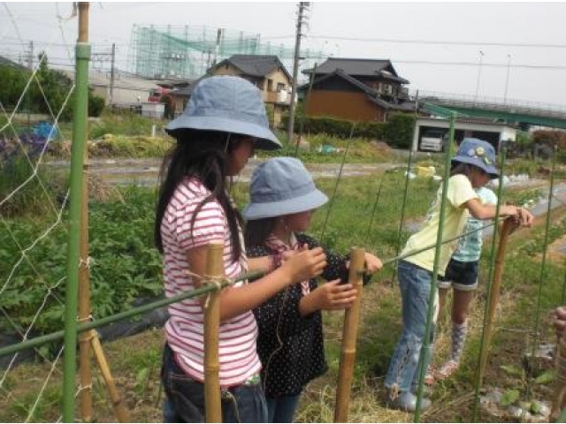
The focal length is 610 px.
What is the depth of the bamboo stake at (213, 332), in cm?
115.2
